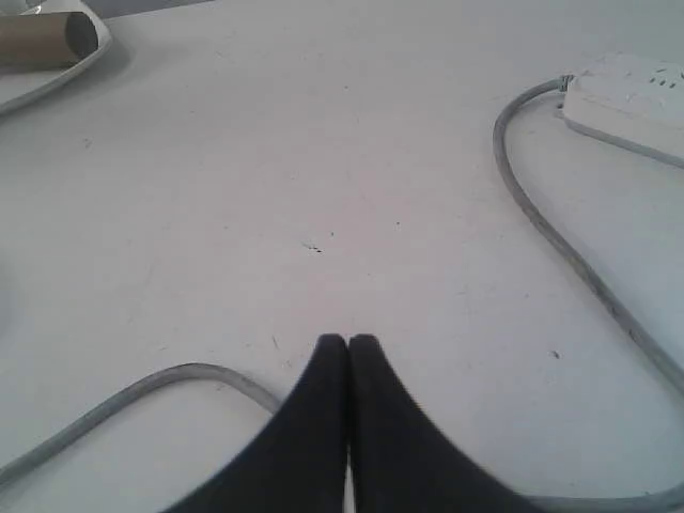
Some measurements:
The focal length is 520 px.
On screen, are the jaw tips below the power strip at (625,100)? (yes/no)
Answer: Yes
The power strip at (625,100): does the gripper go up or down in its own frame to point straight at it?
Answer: Up
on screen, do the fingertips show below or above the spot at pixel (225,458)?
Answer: Above
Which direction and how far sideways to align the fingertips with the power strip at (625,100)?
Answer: Right by 179 mm
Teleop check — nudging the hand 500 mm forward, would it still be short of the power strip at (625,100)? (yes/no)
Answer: No
